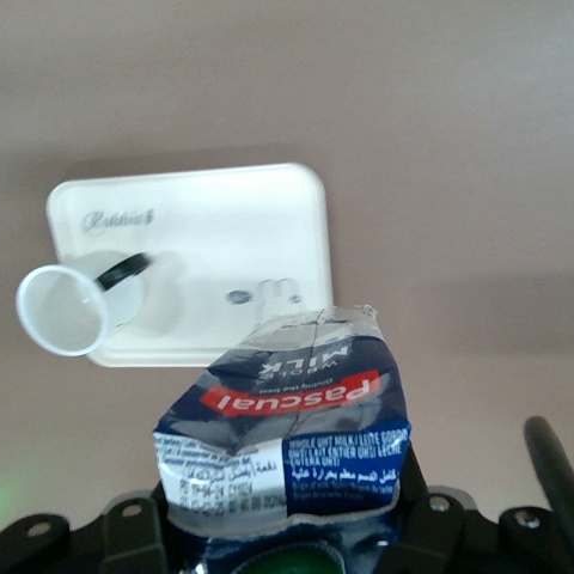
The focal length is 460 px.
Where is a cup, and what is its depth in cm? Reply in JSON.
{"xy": [74, 301], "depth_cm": 51.7}
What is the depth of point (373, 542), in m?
0.114
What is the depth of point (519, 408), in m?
0.515
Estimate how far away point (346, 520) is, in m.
0.105
